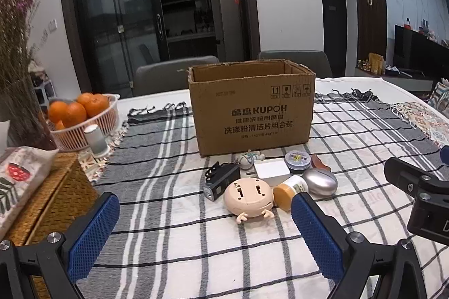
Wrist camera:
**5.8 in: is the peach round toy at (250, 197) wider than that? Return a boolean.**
False

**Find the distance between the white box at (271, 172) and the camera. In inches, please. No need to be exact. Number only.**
13

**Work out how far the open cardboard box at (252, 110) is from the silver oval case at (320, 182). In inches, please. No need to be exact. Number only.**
7

